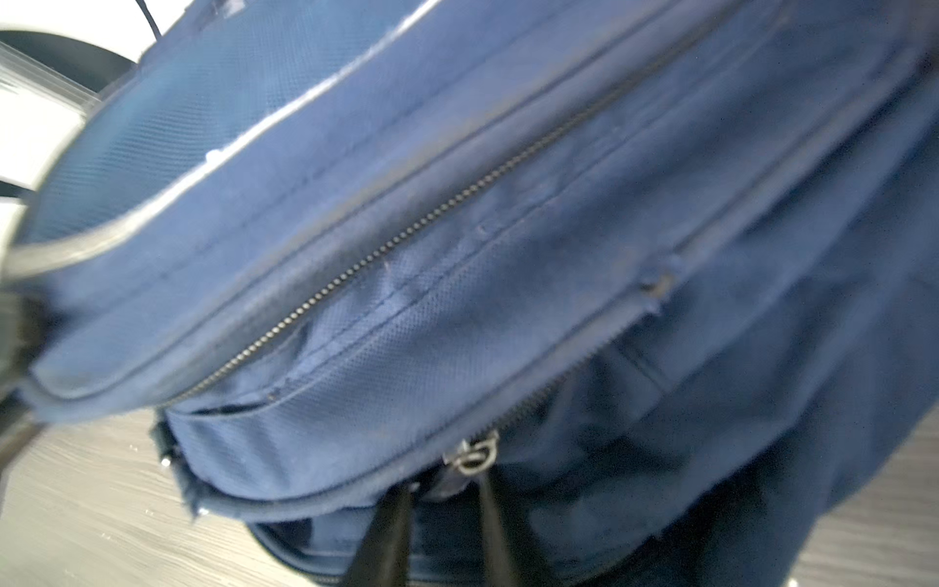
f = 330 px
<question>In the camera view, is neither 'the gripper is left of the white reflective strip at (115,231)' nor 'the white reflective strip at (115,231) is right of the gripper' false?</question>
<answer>no</answer>
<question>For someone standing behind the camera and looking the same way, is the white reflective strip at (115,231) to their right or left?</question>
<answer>left</answer>
